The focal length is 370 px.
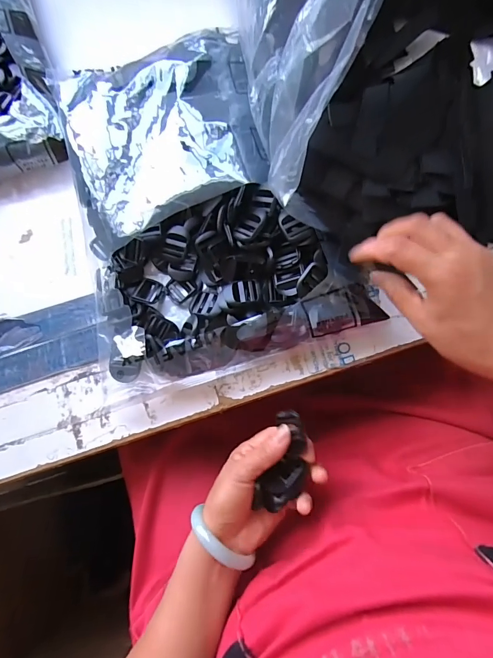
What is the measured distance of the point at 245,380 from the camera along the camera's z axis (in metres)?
0.383

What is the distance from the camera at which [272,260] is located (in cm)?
37.7

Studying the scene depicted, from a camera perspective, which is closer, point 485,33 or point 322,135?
point 322,135

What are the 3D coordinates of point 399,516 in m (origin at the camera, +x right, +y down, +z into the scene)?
(0.135, 0.165, 0.328)

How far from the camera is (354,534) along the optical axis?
1.047ft

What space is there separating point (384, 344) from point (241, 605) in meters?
0.268

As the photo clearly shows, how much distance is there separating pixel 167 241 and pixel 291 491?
28.3cm

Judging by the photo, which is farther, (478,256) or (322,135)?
(322,135)

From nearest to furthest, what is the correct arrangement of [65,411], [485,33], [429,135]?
[429,135], [65,411], [485,33]

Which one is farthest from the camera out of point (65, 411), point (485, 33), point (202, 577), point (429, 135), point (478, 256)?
point (485, 33)

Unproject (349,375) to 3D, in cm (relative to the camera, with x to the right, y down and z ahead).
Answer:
(12.7, 5.7, 46.0)

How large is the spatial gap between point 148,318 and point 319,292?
7.07 inches

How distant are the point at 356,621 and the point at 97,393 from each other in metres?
0.305

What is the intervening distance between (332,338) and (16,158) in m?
0.412

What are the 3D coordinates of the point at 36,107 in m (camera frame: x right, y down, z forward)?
(-0.238, -0.250, 0.421)

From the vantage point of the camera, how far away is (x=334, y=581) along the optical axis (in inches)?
11.42

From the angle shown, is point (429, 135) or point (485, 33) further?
point (485, 33)

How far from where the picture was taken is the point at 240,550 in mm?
330

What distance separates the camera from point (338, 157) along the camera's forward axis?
0.362m

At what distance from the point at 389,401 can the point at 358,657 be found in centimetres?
24.9

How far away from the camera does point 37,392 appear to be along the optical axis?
0.405 m

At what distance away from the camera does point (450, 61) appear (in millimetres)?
372

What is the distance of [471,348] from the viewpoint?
0.265m
